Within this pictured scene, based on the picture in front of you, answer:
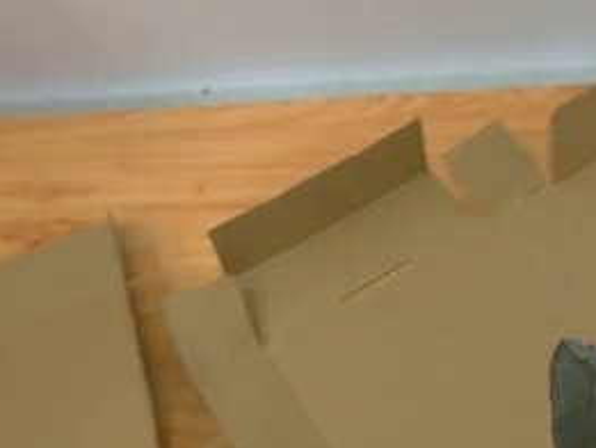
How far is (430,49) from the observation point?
0.825 meters

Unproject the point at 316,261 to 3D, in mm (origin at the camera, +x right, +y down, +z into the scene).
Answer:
(13, 28, 728)

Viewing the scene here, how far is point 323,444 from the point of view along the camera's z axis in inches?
24.93

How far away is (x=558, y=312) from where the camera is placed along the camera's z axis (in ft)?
2.159

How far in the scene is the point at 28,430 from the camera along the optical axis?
688 millimetres

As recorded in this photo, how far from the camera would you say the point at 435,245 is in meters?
0.713

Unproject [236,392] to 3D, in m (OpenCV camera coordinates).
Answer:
(-0.043, 0.116, 0.670)

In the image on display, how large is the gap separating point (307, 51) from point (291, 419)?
1.117ft

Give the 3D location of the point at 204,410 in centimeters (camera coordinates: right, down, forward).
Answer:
(-6.5, 12.9, 67.2)

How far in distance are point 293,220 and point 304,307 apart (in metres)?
0.065

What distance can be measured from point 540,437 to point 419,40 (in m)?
0.359

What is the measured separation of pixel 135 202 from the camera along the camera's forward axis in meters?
0.807

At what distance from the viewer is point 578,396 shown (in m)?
0.136

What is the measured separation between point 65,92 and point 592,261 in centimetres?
50.7

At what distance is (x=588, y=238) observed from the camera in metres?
0.690

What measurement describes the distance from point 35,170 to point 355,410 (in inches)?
15.15

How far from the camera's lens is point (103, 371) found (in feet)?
2.319
